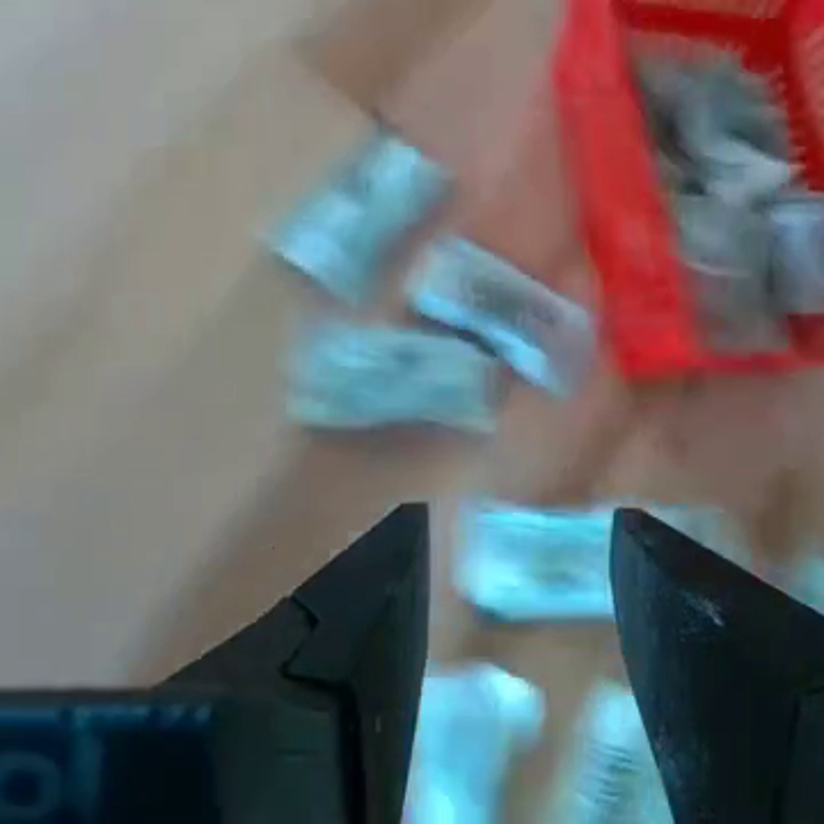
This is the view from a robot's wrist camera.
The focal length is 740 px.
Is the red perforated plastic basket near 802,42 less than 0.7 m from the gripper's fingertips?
yes
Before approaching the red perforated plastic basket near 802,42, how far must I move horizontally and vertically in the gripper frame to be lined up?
right: 0.119 m, up: 0.095 m
